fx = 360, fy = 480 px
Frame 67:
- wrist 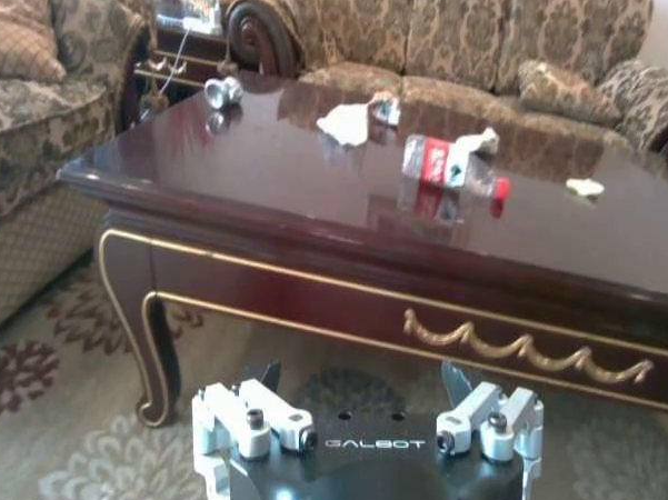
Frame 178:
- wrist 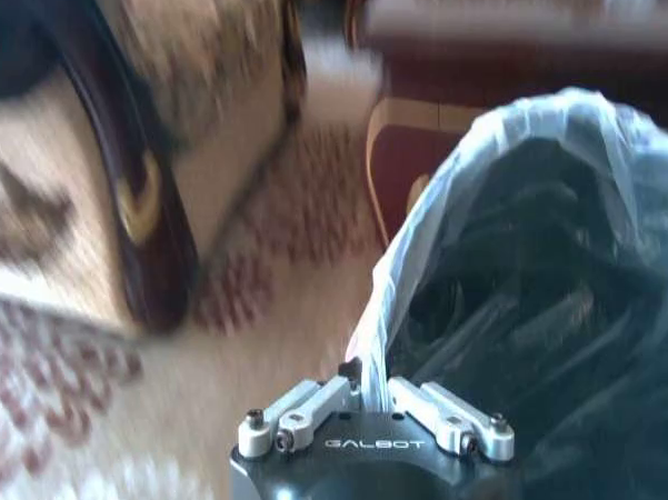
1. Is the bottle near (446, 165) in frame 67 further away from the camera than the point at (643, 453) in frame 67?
No
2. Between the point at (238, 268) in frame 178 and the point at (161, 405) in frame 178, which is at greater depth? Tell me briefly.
The point at (238, 268) in frame 178.
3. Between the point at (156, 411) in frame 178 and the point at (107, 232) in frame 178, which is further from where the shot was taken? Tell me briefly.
That would be the point at (156, 411) in frame 178.
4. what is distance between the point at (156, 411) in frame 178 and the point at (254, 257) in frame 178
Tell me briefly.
They're about 13.8 inches apart.
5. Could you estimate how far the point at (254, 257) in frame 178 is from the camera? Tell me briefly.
It's about 38.2 inches away.
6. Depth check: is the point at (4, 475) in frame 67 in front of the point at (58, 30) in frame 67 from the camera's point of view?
Yes
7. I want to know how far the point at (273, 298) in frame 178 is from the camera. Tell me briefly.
About 35.6 inches.
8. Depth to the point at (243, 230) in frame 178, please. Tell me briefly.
Somewhere near 40.4 inches.
